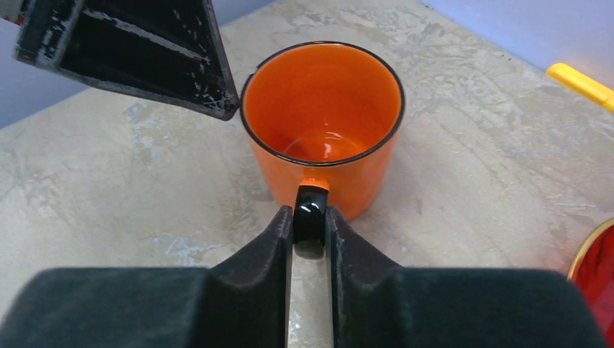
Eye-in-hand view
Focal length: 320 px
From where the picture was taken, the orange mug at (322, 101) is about 21.8 centimetres away.
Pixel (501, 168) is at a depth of 23.7 centimetres.
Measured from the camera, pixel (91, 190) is 24.2 centimetres away.
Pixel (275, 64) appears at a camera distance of 18.6 centimetres.
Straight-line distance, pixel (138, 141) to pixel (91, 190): 5.3 centimetres.
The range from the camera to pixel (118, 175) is 24.8 centimetres.
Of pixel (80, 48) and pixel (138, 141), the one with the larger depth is pixel (138, 141).
